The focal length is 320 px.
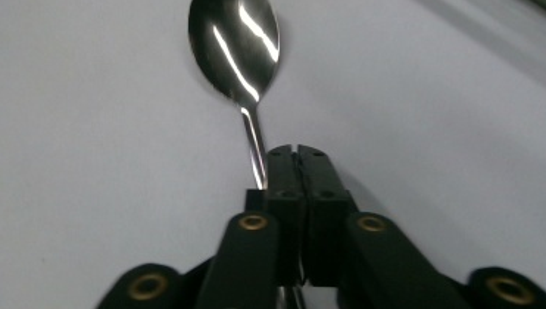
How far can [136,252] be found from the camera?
0.356 ft

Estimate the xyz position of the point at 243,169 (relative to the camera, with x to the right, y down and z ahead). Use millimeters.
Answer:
(-11, 6, 116)

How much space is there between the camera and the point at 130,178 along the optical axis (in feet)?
0.385

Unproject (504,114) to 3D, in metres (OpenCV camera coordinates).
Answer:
(0.084, -0.015, 0.119)

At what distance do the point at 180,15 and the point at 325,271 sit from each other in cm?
12.6

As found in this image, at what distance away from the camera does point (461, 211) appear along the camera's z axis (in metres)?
0.108

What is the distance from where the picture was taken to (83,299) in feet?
0.342

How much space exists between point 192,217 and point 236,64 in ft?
0.181

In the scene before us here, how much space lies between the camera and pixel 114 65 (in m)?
0.135

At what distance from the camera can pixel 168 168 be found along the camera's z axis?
0.387 feet

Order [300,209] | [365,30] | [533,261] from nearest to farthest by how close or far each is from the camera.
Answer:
[300,209] → [533,261] → [365,30]

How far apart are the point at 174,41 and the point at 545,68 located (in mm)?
149

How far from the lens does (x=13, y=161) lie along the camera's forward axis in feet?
0.402

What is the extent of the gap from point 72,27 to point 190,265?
123mm

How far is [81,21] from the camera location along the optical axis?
145mm

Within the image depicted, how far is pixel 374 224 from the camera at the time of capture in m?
0.069

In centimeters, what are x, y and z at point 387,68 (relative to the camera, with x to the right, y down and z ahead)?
(4.5, -3.4, 12.8)

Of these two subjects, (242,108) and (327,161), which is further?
(242,108)

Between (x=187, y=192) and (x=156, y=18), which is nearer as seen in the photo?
(x=187, y=192)

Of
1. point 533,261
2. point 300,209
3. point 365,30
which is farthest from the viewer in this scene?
point 365,30

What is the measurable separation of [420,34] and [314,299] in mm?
111

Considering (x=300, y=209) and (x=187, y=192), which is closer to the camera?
(x=300, y=209)

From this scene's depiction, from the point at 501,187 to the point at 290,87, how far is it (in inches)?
3.19
